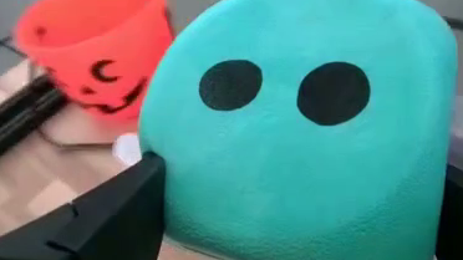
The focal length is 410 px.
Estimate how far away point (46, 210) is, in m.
0.44
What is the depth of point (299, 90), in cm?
9.4
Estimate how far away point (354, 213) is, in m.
0.08
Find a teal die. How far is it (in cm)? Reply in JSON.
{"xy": [301, 146], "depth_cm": 8.9}
